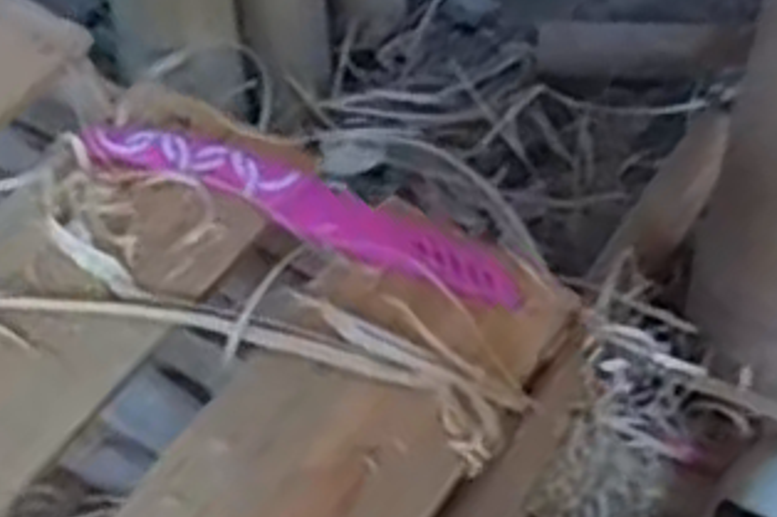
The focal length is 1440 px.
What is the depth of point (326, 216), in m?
0.578
